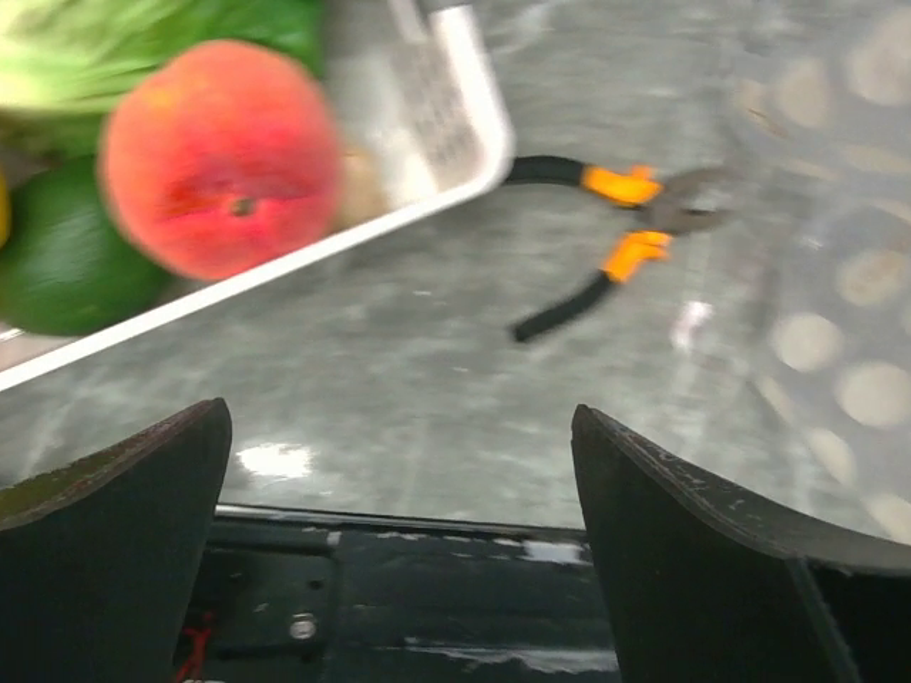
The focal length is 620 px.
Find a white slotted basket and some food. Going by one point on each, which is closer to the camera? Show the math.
White slotted basket: pixel (412, 88), depth: about 27.5 cm
Food: pixel (219, 145), depth: about 18.7 cm
Depths: 18.7 < 27.5
Answer: food
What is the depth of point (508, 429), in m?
0.328
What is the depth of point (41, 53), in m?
0.205
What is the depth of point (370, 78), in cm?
29.6
